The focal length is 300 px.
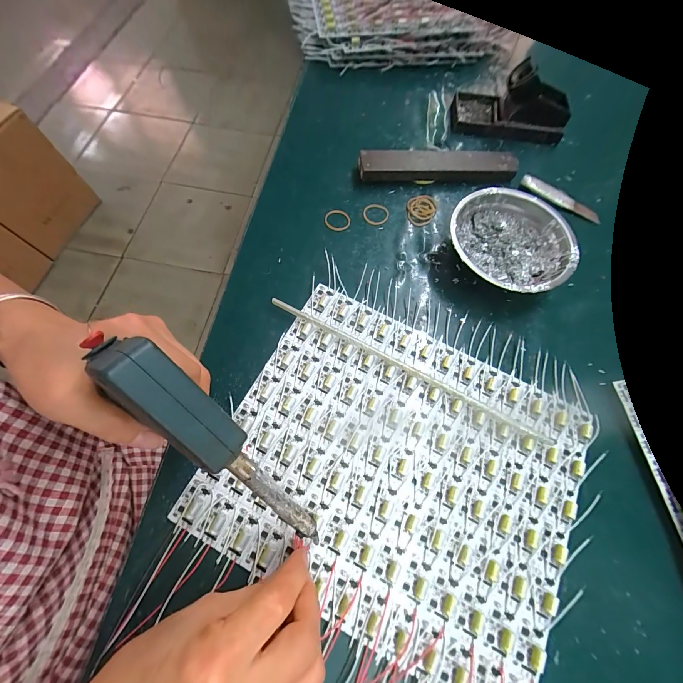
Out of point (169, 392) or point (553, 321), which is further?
point (553, 321)

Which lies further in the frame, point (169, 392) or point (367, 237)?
point (367, 237)

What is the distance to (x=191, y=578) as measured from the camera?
217 millimetres

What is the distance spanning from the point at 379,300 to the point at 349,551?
0.22 m

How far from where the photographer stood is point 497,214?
342mm

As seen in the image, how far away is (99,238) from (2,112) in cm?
40.1

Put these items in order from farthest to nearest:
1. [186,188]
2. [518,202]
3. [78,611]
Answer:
1. [186,188]
2. [518,202]
3. [78,611]

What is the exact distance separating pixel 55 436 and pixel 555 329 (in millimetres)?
451

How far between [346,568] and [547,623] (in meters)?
0.15

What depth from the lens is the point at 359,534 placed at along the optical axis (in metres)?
0.23

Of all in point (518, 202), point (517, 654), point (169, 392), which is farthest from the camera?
point (518, 202)

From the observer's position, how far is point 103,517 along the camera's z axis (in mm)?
273

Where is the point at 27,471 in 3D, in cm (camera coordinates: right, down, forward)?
(-21.1, 8.8, 20.1)

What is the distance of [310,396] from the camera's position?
27.1cm

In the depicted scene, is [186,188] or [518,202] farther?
[186,188]

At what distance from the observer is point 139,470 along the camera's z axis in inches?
11.88

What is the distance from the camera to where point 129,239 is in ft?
3.83

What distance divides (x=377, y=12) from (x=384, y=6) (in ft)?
0.05

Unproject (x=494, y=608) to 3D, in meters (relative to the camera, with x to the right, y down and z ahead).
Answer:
(0.114, 0.200, 0.223)

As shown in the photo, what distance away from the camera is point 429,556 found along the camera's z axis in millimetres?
232

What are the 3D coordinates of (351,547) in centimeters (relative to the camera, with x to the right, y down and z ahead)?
(0.8, 16.0, 23.2)

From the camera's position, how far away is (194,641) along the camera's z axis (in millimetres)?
148

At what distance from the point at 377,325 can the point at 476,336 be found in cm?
10.1
